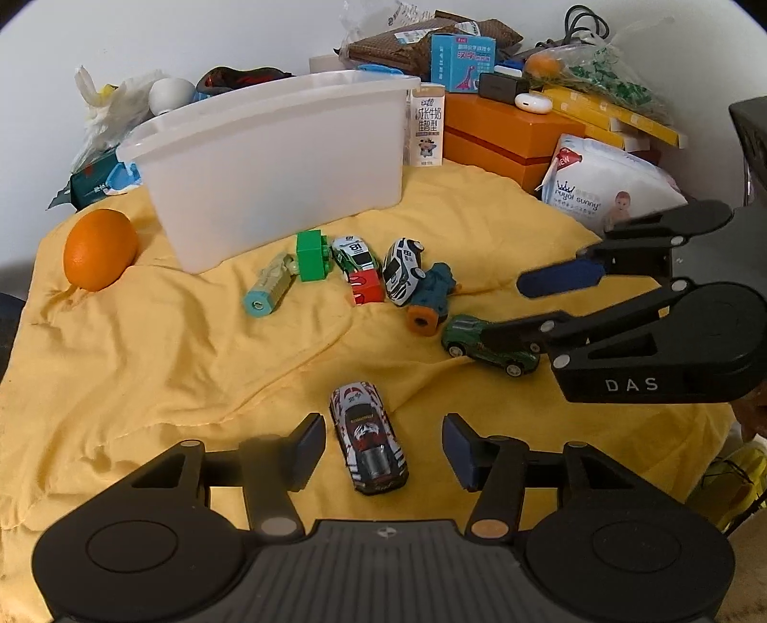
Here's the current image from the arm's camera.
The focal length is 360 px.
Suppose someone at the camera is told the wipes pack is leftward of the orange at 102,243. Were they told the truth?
no
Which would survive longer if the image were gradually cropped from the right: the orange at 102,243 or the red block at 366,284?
the orange
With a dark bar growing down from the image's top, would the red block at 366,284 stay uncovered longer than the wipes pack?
yes
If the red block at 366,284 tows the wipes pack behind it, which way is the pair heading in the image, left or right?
left
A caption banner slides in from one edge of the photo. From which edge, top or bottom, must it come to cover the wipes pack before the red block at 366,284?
top
